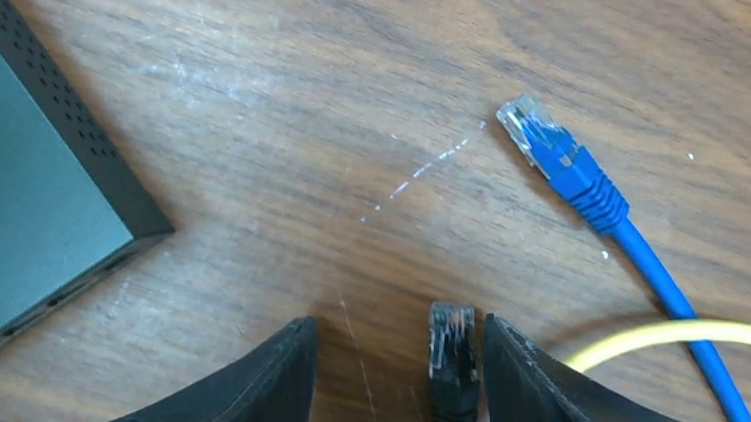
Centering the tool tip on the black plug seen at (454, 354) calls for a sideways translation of 1.6 centimetres to the right.
